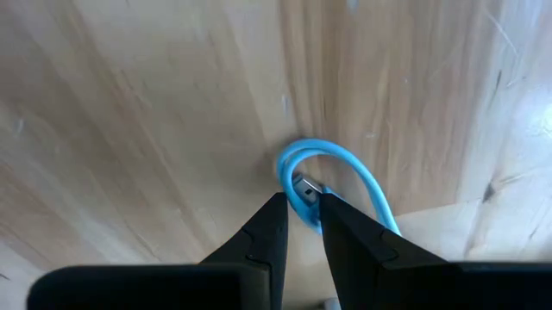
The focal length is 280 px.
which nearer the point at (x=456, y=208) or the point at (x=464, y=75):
point at (x=464, y=75)
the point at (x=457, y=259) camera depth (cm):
15.9
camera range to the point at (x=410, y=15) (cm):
8.2
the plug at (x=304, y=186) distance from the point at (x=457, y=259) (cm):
11.6
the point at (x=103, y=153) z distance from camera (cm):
9.7
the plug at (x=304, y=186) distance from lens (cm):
10.9
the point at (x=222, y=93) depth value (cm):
8.9
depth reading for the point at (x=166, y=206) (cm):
11.4
